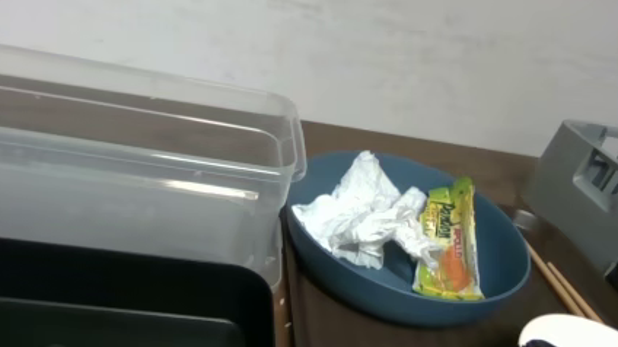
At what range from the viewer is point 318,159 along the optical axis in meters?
0.443

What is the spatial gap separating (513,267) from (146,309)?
280mm

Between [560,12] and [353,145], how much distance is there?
0.309 m

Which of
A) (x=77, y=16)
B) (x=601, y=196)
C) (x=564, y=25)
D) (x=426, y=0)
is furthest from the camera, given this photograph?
(x=564, y=25)

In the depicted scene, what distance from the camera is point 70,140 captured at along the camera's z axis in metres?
0.270

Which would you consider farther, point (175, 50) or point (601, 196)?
point (175, 50)

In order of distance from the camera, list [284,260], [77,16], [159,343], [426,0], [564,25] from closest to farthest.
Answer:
[159,343] < [284,260] < [77,16] < [426,0] < [564,25]

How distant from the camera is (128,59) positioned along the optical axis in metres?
0.569

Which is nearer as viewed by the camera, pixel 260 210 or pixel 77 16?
pixel 260 210

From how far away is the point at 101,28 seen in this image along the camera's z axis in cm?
54.8

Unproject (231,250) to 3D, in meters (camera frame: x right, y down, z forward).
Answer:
(-0.055, 0.054, 0.329)

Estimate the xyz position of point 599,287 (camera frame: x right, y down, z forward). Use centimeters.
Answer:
(27.2, 10.7, 44.3)

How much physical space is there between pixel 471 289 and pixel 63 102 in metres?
0.368

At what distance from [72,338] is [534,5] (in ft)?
2.028

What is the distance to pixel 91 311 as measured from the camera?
0.962 ft

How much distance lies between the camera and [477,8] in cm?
59.7

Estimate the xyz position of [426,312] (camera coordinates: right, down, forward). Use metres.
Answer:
(0.080, 0.095, 0.320)

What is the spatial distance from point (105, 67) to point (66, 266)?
174mm

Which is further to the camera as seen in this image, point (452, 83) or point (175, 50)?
point (452, 83)

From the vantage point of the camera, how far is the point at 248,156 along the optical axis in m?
0.410

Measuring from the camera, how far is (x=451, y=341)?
346 millimetres

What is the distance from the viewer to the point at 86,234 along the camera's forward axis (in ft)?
1.026

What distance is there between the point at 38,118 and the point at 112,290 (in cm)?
18.8
